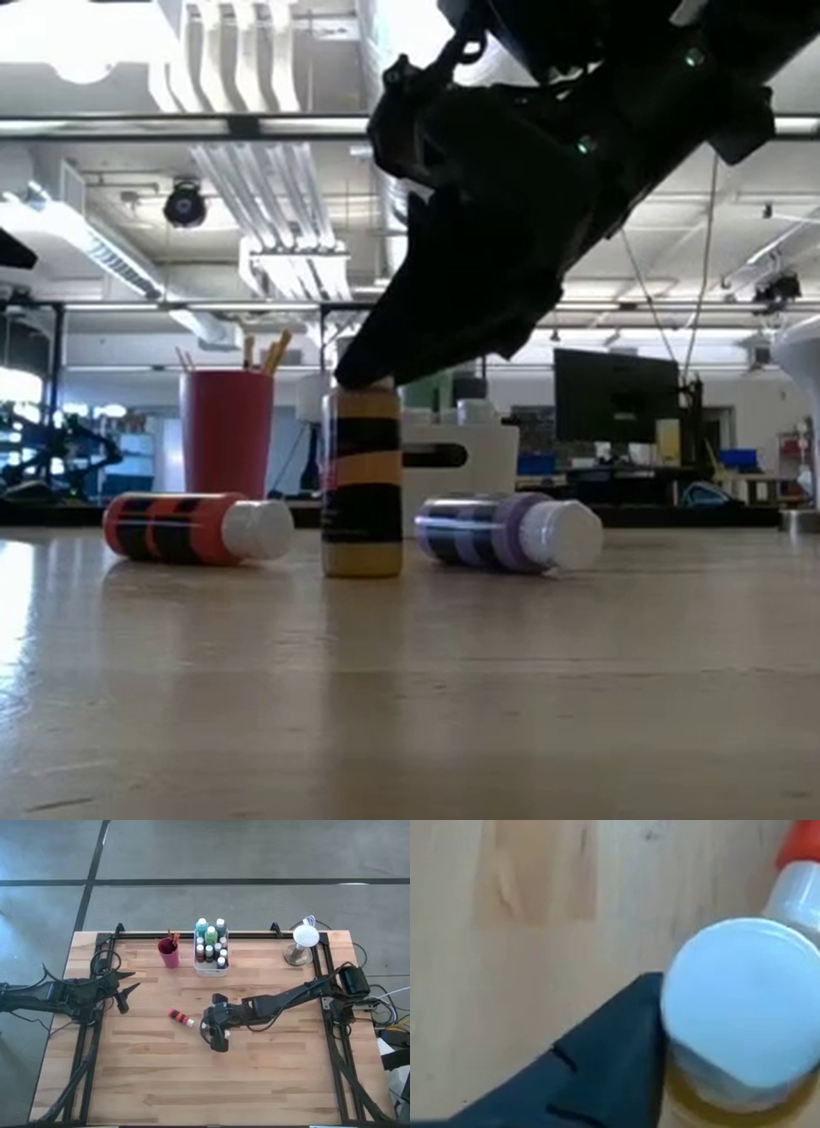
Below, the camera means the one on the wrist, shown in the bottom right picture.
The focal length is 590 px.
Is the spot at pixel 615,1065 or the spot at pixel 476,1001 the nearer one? Closer: the spot at pixel 615,1065
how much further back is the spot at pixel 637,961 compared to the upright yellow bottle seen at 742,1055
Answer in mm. I'd say 108 mm.
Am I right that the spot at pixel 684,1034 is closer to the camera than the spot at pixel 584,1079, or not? No
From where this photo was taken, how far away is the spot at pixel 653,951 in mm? Maybe 197 mm.
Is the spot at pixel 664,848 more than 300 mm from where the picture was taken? No
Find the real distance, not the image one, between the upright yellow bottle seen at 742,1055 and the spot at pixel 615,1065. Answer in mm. Looks like 25 mm.
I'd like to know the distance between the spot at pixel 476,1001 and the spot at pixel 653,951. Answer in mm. About 59 mm apart.
